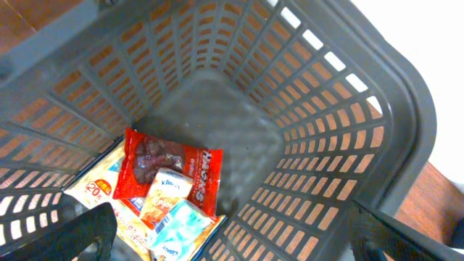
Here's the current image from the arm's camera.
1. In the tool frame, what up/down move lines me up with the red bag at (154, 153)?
It's 115 millimetres down.
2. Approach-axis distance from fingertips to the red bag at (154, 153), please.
Estimated 233 millimetres.
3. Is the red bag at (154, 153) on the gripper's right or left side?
Should be left.
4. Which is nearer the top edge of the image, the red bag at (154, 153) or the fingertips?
The red bag at (154, 153) is closer to the top edge than the fingertips.
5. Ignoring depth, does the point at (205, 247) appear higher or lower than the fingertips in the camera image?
The point at (205, 247) is lower in the camera image.
